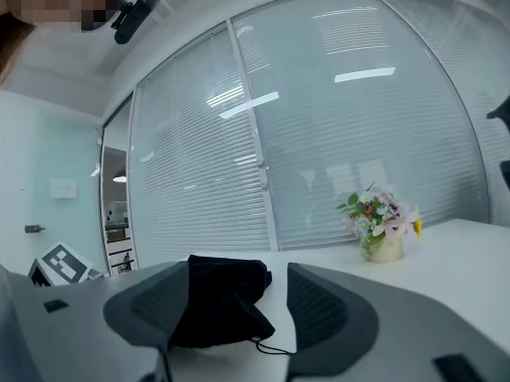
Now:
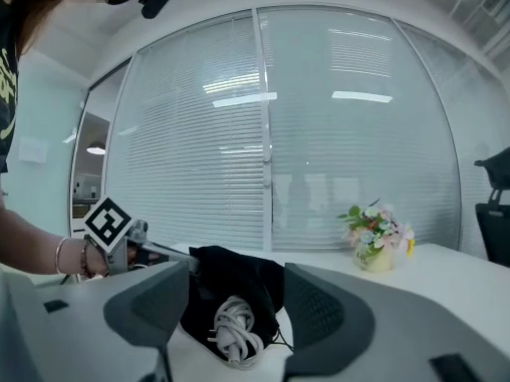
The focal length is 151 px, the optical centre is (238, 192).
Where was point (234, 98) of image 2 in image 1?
[225, 112]
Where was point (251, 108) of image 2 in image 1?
[240, 118]
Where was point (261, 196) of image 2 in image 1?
[263, 198]
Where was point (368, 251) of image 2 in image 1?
[367, 240]
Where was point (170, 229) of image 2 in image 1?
[188, 240]
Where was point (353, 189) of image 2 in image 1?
[360, 175]
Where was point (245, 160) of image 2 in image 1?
[243, 167]
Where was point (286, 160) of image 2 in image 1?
[281, 160]
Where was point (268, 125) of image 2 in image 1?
[257, 130]
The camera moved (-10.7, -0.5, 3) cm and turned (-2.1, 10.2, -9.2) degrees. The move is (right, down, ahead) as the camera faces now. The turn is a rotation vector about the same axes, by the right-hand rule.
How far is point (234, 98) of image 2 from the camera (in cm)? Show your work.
In image 1: (225, 112)
Lens distortion: too large to triangulate
Depth by eye ≈ 68.2 cm
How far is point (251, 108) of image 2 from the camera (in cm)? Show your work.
In image 1: (240, 118)
Lens distortion: too large to triangulate
Depth by eye ≈ 65.4 cm
